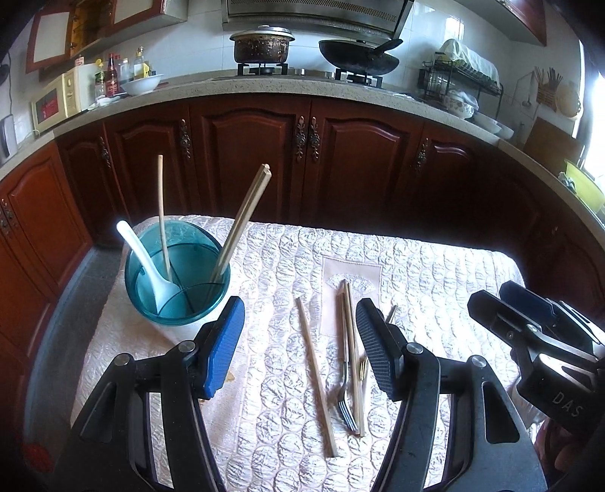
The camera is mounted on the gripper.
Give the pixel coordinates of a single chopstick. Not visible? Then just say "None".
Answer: [160, 195]
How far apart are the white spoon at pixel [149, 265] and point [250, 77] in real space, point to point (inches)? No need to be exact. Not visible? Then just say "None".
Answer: 26 in.
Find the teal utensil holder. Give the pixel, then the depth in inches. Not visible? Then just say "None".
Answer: [178, 280], 10 in
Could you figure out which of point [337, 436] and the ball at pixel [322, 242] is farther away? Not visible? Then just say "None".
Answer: None
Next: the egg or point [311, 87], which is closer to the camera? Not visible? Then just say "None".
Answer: None
